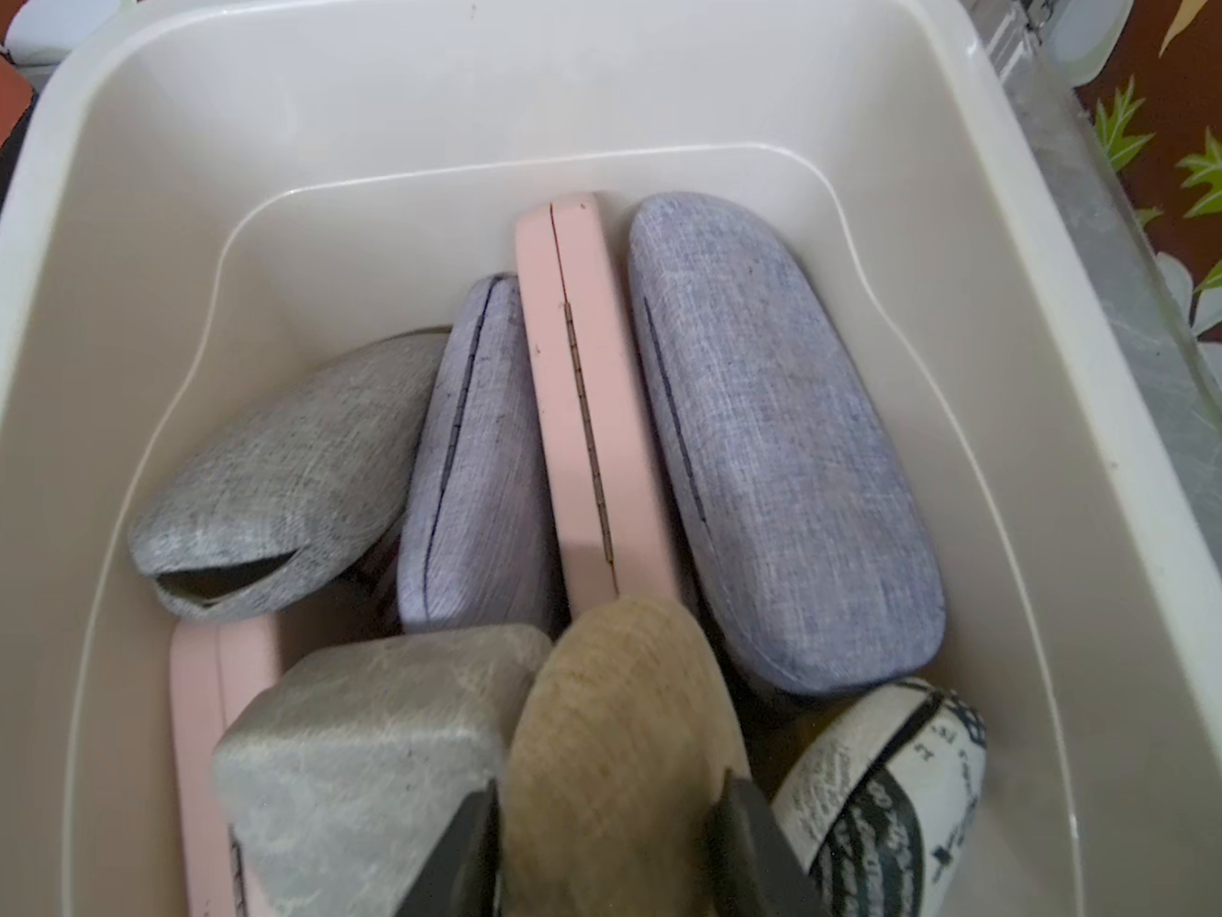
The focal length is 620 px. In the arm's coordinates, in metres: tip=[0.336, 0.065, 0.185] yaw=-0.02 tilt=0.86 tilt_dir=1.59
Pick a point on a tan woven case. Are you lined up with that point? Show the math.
Tan woven case: pixel (616, 689)
Where the gripper would land if lowered vertically: (591, 828)
Error right in the image ≈ 0.005 m
Error up in the image ≈ 0.017 m
Image right, in the arm's axes = (cos(yaw), sin(yaw)) = (cos(-0.02), sin(-0.02)) = (1.000, -0.020)
Image up, in the arm's axes = (-sin(yaw), cos(yaw)) = (0.020, 1.000)
Move = error right × image right + error up × image up = 0.005 × (1.000, -0.020) + 0.017 × (0.020, 1.000) = (0.005, 0.017) m
Target = tip + move = (0.336, 0.065) + (0.005, 0.017) = (0.341, 0.082) m
Distance to move = √(0.005² + 0.017²) = 0.018 m
Lined up (within 0.02 m)? 0.018 < 0.02, so yes
